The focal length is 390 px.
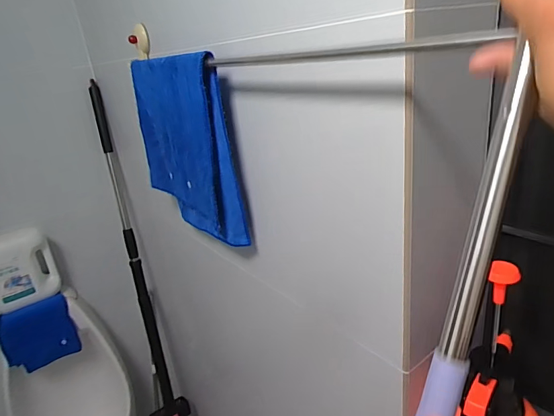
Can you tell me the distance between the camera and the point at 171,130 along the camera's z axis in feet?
2.070

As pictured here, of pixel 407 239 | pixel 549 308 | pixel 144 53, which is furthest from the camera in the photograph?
pixel 144 53

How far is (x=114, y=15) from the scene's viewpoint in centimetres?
100.4

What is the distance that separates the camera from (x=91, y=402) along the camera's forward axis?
1076 mm

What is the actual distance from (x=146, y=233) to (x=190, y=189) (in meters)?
0.490

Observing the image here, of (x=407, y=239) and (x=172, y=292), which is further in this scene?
(x=172, y=292)

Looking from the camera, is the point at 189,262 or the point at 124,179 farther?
the point at 189,262

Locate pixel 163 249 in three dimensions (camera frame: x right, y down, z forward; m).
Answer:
(-0.331, 0.120, 1.133)

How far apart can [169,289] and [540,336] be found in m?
0.992

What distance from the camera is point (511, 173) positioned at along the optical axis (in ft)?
0.683

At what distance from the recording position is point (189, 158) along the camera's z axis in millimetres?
599

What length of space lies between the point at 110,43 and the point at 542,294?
1048 mm

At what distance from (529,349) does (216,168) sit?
484mm

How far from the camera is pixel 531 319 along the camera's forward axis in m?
0.501

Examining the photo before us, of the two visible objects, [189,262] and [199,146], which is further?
[189,262]

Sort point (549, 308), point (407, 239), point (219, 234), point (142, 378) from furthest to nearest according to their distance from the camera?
point (142, 378), point (219, 234), point (549, 308), point (407, 239)

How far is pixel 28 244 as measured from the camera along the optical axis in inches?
36.07

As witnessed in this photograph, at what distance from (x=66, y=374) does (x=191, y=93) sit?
84.7cm

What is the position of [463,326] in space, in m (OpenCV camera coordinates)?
(0.103, 0.065, 0.217)

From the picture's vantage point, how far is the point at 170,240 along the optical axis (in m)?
1.125

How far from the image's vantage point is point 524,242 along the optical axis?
47.6 cm

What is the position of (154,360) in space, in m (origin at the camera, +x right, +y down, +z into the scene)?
(-0.385, 0.476, 1.222)

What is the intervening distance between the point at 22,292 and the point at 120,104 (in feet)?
1.673
